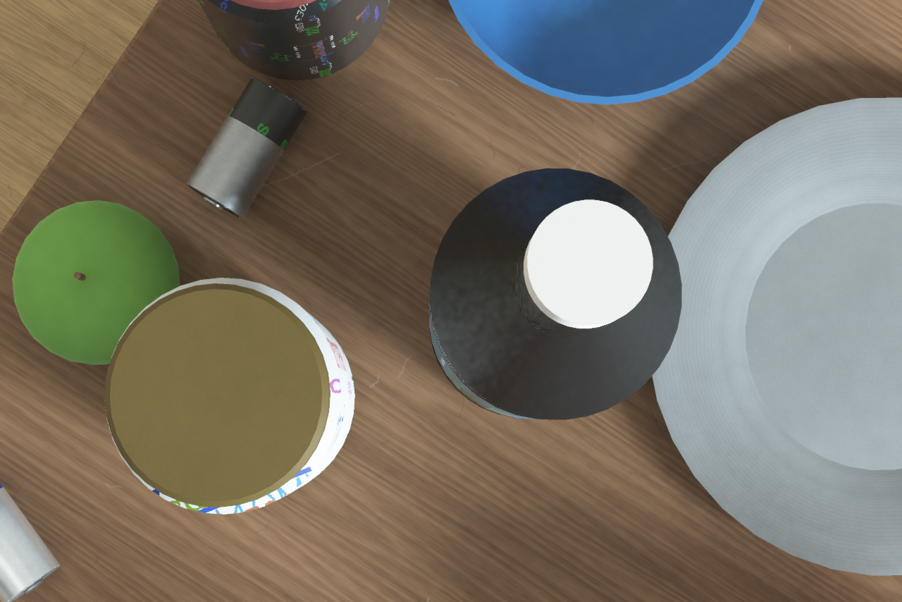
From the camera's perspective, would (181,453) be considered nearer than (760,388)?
Yes

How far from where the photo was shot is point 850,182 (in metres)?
0.733

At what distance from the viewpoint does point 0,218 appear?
1541 mm

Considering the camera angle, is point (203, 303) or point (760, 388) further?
point (760, 388)

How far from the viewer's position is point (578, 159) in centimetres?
74.1

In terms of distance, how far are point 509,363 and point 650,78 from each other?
23.2 centimetres

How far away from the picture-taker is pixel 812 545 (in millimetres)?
716

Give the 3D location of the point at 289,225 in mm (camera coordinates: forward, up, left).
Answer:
(737, 31, 65)

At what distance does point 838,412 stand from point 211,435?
0.891 feet

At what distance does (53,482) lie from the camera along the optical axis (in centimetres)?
73.0

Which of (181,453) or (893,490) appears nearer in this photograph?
(181,453)

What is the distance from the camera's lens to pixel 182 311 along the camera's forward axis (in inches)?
23.36

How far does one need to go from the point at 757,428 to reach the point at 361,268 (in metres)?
0.170

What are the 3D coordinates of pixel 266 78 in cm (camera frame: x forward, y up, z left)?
(74.1, 9.0, 7.5)

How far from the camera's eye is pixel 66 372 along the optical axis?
28.85 inches

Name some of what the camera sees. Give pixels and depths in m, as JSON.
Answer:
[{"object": "battery", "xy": [246, 147], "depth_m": 0.713}]

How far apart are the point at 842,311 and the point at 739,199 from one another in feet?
0.203

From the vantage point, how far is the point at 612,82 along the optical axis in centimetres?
72.2
